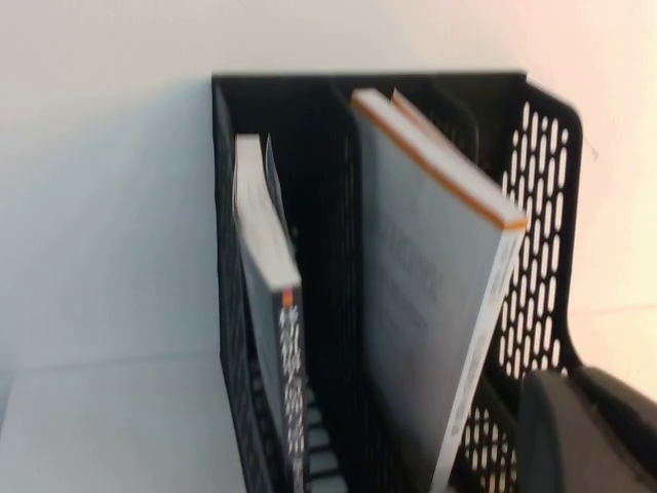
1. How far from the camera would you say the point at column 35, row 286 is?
20.6 in.
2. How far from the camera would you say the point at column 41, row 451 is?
19.6 in.
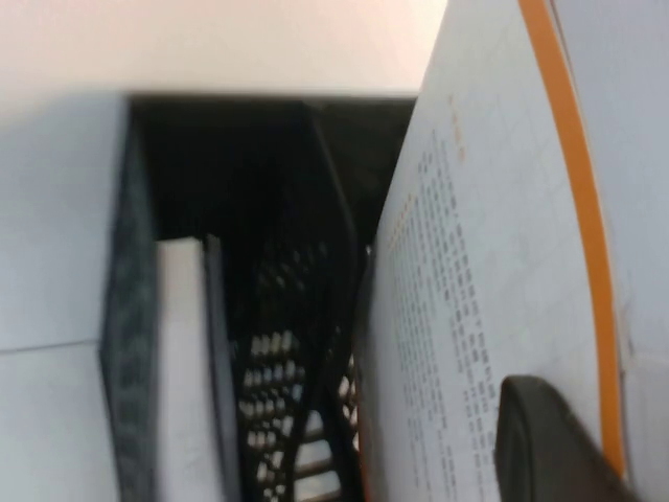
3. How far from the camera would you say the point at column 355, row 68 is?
13.5 in.
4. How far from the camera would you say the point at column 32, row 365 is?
19.1 in.
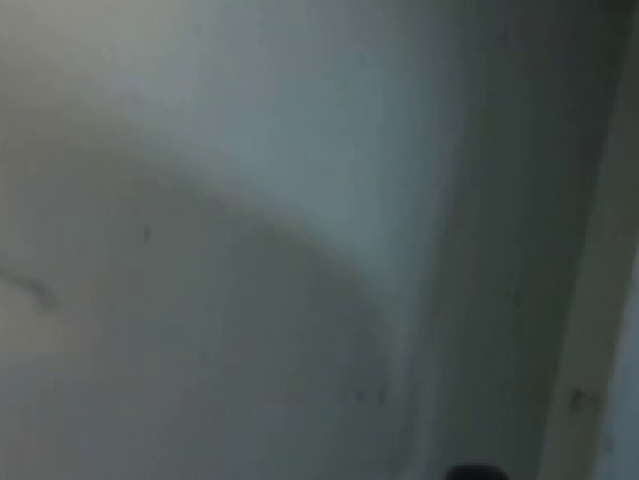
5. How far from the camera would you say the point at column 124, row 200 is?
4.3 in.
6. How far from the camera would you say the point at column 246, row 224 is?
4.9 in.
